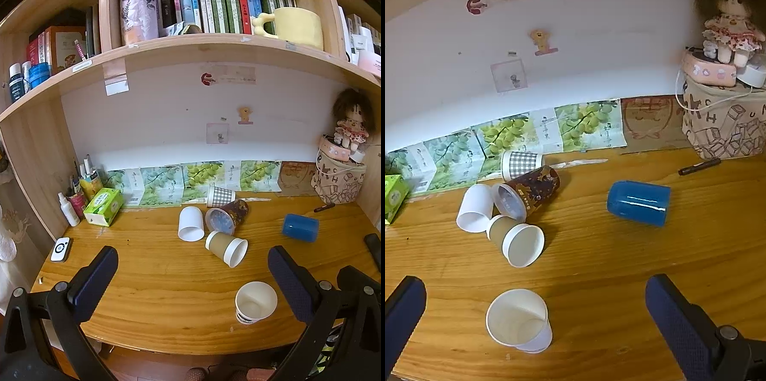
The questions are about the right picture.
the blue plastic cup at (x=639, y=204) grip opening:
6.7 cm.
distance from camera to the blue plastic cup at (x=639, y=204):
40.9 cm.
